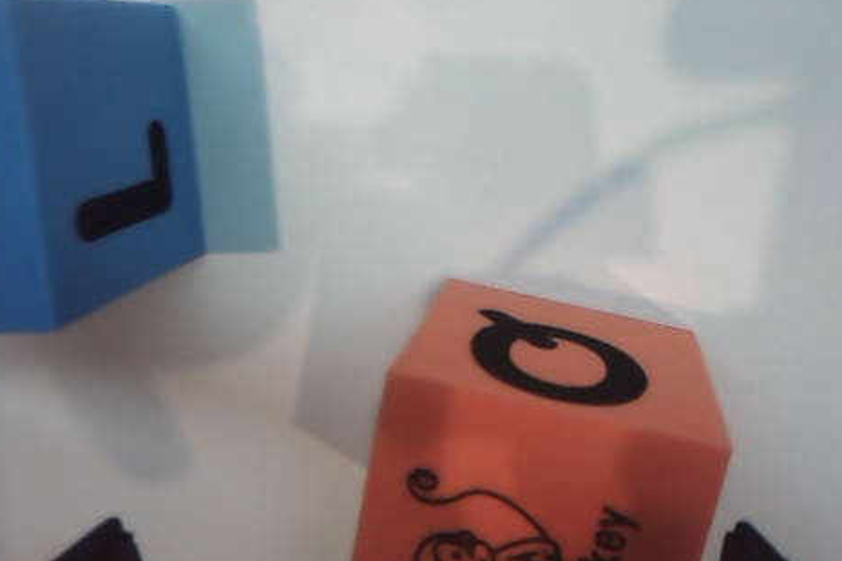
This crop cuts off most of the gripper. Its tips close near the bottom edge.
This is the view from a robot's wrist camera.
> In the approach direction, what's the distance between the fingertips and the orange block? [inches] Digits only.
0.8
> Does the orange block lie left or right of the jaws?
right
